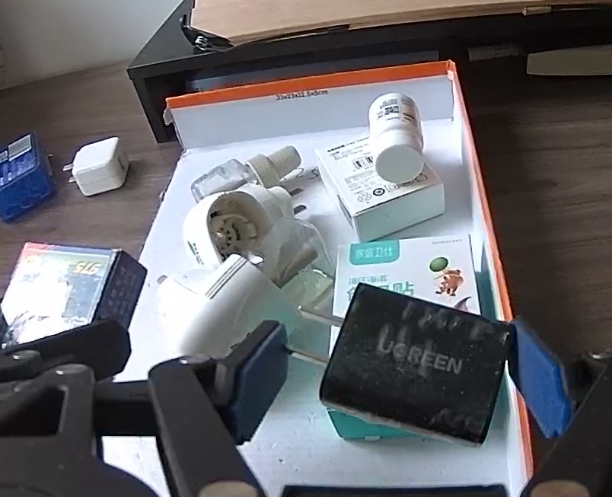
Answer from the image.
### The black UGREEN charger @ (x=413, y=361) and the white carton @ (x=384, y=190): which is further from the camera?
white carton

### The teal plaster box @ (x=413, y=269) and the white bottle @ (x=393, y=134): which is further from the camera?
white bottle

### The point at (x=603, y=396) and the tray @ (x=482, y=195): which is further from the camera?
tray @ (x=482, y=195)

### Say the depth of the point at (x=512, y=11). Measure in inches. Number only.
14

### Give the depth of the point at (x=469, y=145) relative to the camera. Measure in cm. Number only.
31

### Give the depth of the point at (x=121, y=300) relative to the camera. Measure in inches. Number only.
7

